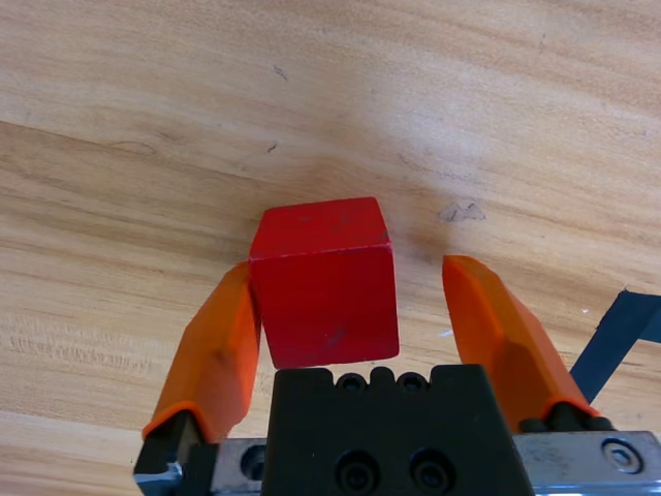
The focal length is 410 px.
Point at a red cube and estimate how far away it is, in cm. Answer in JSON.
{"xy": [322, 268], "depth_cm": 11.1}
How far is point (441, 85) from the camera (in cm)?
12.9
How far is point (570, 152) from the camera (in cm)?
13.8
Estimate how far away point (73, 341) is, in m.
0.17
